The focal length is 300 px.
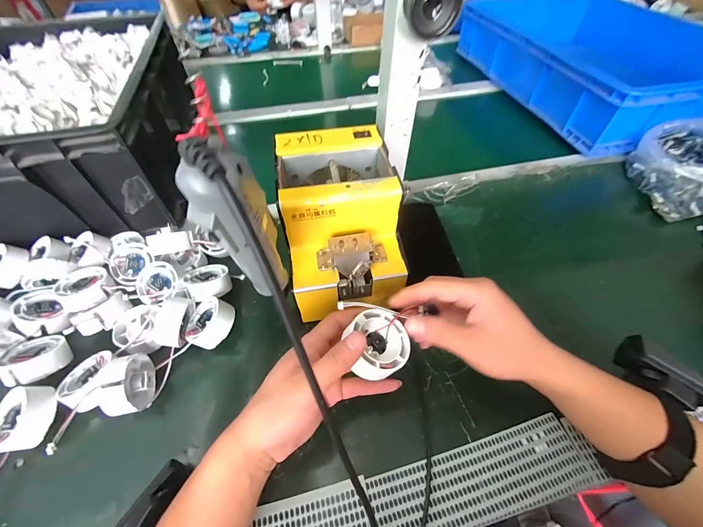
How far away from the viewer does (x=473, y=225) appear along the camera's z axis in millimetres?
470

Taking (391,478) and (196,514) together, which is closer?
(196,514)

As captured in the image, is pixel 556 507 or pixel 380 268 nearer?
pixel 380 268

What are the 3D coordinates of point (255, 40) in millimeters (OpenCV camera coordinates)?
(-301, -700, 945)

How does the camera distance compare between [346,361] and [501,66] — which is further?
[501,66]

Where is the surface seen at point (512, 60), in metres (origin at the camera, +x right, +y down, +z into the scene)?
(0.373, -0.472, 0.696)

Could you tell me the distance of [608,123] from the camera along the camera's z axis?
51.5 cm

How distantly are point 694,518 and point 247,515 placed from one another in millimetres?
340

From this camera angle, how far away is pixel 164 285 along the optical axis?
375 millimetres

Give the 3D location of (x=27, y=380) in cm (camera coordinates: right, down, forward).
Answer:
(-33.2, 12.0, 30.7)

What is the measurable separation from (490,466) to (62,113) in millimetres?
753

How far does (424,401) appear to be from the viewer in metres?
0.312

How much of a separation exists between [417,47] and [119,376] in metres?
0.459

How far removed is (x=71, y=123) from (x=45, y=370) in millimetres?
401

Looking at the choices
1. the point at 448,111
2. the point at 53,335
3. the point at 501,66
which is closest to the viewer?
the point at 53,335

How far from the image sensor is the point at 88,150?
345 mm

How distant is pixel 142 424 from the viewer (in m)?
0.307

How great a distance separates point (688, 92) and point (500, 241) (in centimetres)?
38.6

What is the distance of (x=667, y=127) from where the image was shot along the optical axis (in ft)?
1.795

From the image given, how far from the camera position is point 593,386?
0.796ft

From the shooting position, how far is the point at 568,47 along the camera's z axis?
90.7cm

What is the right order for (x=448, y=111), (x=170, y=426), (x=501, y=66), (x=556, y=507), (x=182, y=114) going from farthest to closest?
(x=448, y=111), (x=501, y=66), (x=182, y=114), (x=556, y=507), (x=170, y=426)

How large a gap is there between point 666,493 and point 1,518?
1.826ft
